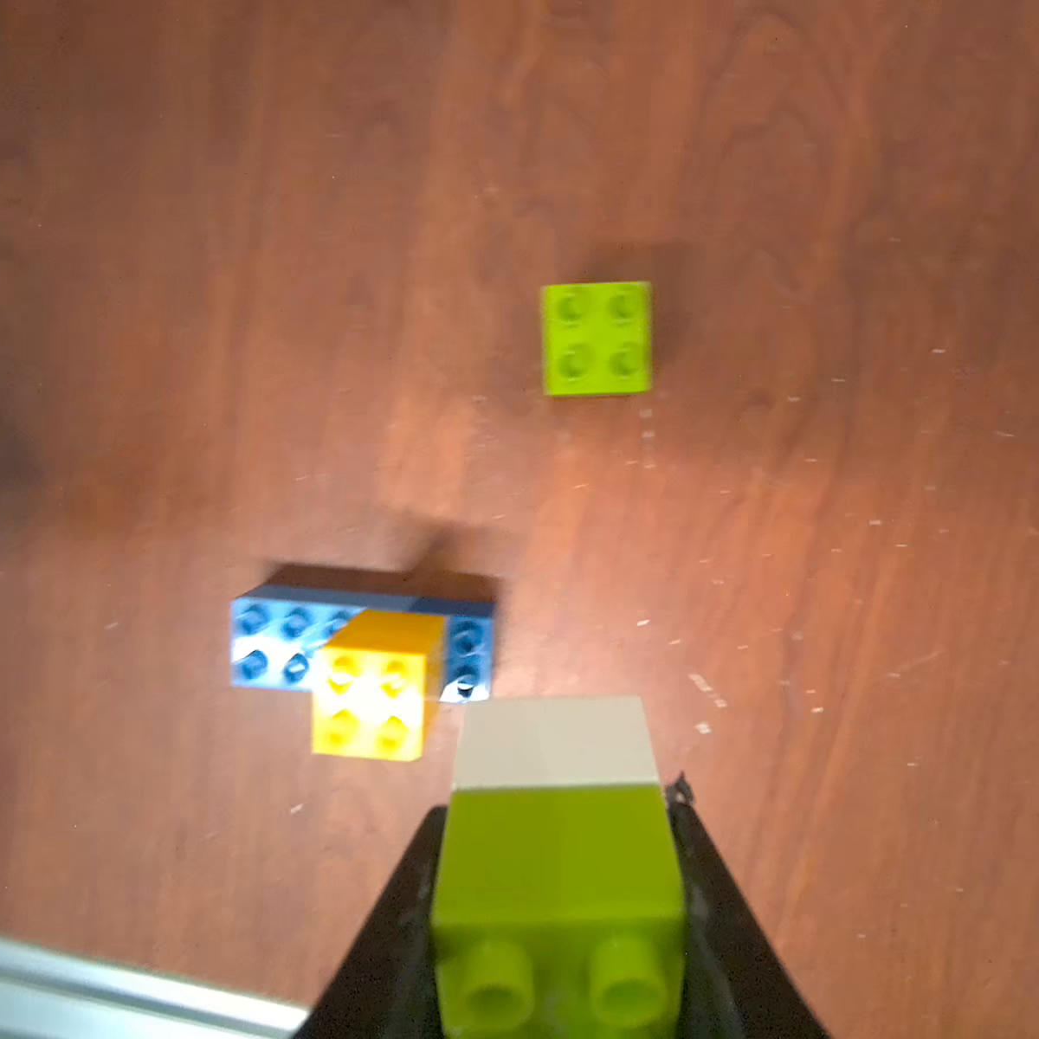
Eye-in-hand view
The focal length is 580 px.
Tell me if the lime green brick at (598, 319) would slide into a 6.7 centimetres opening without touching the sides.
=> Yes.
Range to the yellow brick at (379, 683) in centimeters? Roughly is fine. Say it as you would aloud.
=> Seventeen centimetres.
Estimate depth: the lime green brick at (598, 319). (in centimeters) Roughly is fine. Say it as you would aloud.
=> Eighteen centimetres.
